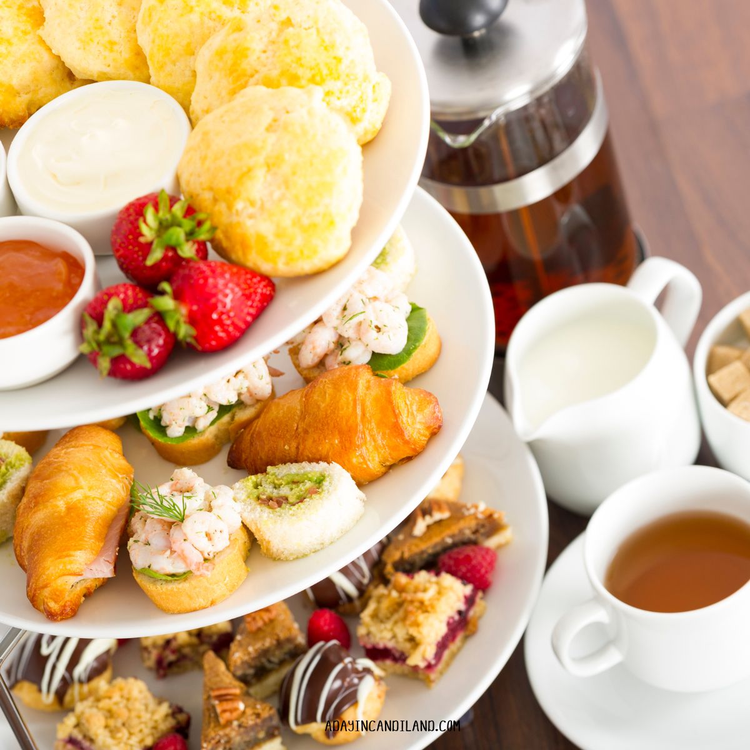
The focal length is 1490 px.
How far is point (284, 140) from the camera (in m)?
0.483
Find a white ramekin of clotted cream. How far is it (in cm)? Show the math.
Position in the image: (97, 154)
Endpoints: (15, 198), (181, 109)
Span in pixels = sqrt((181 - 15)**2 + (198 - 109)**2) = 188 px
Actual span ~ 6.5 cm
Depth = focal length * actual span / span in pixels = 1490 * 6.5 / 188 = 51.5 cm
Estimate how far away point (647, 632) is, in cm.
61.7
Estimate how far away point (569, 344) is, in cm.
74.4
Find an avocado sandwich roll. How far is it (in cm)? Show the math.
Position in the image: (299, 507)
Endpoints: (240, 514), (363, 499)
Span in pixels = sqrt((363 - 240)**2 + (514 - 499)**2) = 124 px
Actual span ~ 4.5 cm
Depth = focal length * actual span / span in pixels = 1490 * 4.5 / 124 = 54.1 cm
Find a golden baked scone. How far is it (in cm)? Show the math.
Position in the image: (275, 180)
Endpoints: (236, 97), (319, 269)
Span in pixels = sqrt((319 - 236)**2 + (269 - 97)**2) = 191 px
Actual span ~ 6.2 cm
Depth = focal length * actual span / span in pixels = 1490 * 6.2 / 191 = 48.4 cm
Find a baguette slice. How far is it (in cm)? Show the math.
Position in the image: (398, 372)
Endpoints: (295, 368), (439, 352)
Span in pixels = sqrt((439 - 295)**2 + (368 - 352)**2) = 145 px
Actual span ~ 5.6 cm
Depth = focal length * actual span / span in pixels = 1490 * 5.6 / 145 = 57.5 cm
